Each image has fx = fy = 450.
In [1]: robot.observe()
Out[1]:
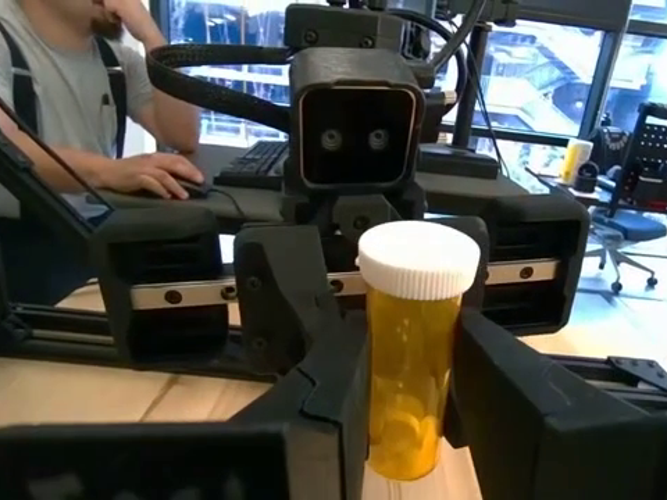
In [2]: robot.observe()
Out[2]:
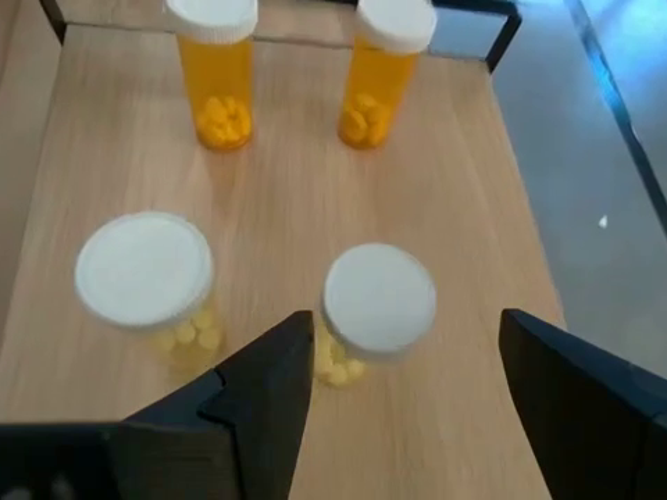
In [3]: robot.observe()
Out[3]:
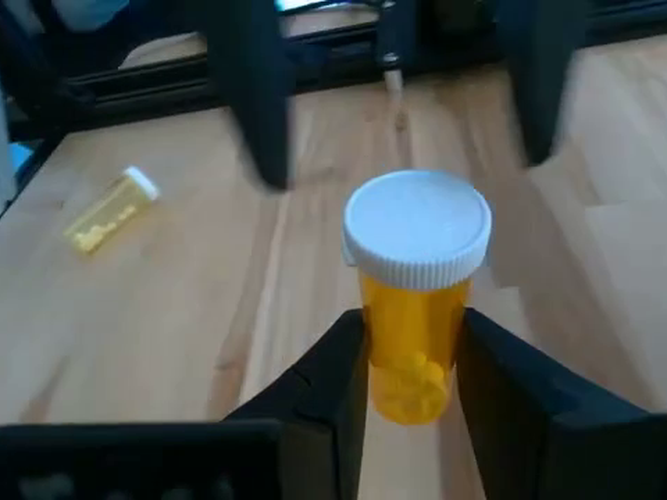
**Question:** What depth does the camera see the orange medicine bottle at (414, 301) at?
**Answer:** Maybe 8.4 centimeters.

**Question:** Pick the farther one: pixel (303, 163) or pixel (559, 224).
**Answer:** Pixel (303, 163).

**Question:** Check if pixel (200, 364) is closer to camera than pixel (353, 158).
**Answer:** yes

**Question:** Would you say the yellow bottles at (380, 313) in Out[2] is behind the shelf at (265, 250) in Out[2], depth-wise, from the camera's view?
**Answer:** no

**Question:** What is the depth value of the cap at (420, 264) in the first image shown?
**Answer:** I'd estimate 8.9 centimeters.

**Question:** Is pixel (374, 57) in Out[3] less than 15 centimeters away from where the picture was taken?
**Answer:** no

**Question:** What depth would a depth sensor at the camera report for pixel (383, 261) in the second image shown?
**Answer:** Its depth is about 10.3 centimeters.

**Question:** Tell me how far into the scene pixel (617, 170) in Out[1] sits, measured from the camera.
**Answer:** Pixel (617, 170) in Out[1] sits about 193.6 centimeters away.

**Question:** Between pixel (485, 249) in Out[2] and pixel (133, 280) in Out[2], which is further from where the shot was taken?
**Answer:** I think pixel (485, 249) in Out[2].

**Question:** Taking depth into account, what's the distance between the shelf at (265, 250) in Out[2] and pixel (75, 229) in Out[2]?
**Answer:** I'd say 6.4 centimeters.

